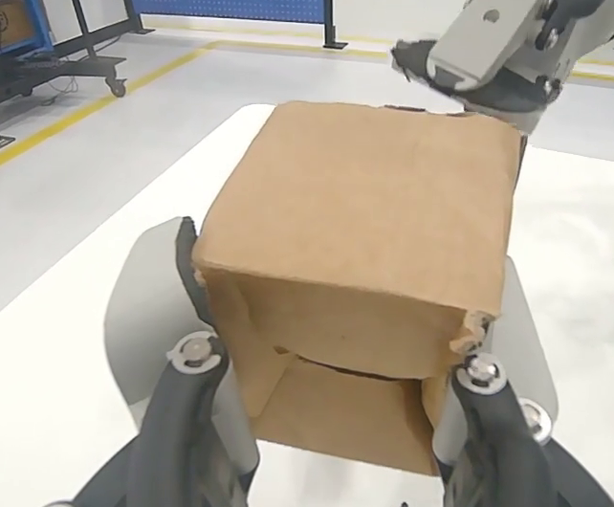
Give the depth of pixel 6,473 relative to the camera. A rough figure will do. 0.3 metres
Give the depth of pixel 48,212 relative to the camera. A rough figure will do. 1.6 metres
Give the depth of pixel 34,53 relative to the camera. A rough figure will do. 2.6 metres
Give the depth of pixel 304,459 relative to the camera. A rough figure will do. 0.3 metres
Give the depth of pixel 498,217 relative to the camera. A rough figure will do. 0.1 metres
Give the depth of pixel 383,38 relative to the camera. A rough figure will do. 2.9 metres
